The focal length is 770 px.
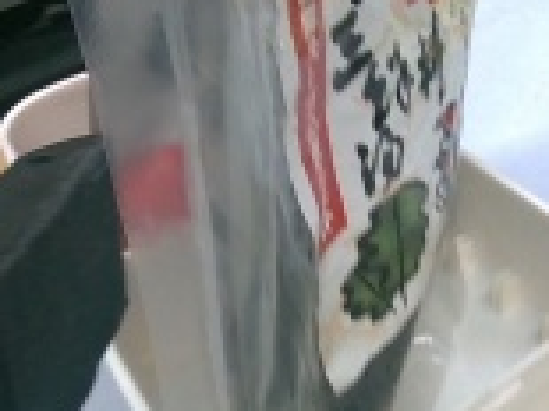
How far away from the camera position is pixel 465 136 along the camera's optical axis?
37.6 cm

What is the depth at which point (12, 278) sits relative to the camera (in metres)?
0.077

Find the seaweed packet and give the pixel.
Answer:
(285, 154)

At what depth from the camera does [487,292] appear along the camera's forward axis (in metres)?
0.278

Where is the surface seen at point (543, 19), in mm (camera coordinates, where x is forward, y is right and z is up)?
(462, 165, 114)

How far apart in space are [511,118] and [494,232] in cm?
13.1

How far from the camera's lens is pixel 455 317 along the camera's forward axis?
27.6 centimetres

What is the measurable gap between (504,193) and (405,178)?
0.104m

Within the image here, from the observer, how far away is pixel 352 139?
0.153 metres

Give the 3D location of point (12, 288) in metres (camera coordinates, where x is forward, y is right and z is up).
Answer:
(0.076, -0.025, -0.008)

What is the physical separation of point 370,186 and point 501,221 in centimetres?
12.1

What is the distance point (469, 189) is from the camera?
27.6cm

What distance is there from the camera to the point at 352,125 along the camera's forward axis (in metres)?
0.152

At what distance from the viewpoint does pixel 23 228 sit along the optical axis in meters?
0.083
